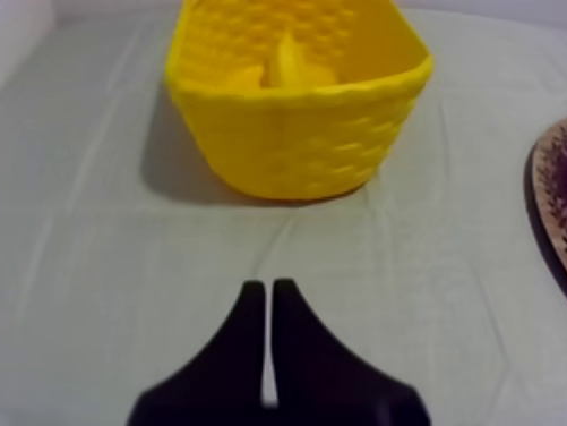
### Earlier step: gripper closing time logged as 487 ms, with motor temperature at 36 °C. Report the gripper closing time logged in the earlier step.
487 ms

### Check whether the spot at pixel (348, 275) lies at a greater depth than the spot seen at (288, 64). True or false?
false

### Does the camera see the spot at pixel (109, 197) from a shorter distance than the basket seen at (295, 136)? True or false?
false

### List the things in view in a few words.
Yellow basket with something yellow inside, patterned round item, pale cloth-like surface, dark gripper

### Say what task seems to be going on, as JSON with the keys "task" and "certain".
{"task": "moving something into or out of a container", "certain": false}

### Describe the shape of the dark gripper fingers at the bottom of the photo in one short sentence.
The two fingers taper upward to narrow tips, with a thin gap between them.

